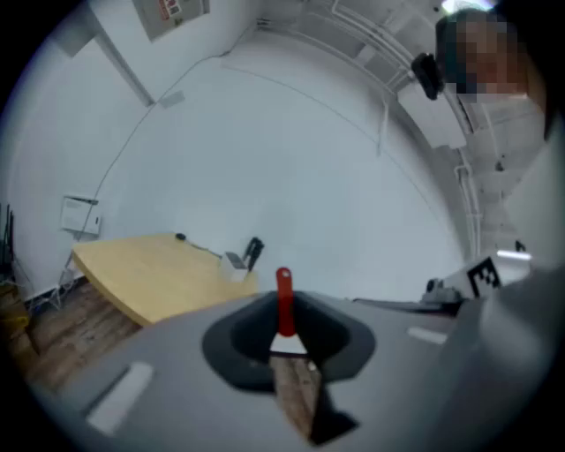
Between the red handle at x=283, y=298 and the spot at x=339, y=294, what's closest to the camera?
The red handle at x=283, y=298
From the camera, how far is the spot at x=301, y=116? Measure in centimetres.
86.9 centimetres
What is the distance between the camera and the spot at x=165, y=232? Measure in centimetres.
67.7 centimetres
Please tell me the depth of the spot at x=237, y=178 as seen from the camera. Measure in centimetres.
78.2 centimetres
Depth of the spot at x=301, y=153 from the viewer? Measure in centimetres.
87.3 centimetres
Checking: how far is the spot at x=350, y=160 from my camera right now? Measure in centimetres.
96.9 centimetres
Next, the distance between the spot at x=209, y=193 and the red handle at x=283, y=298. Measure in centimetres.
82.8 centimetres
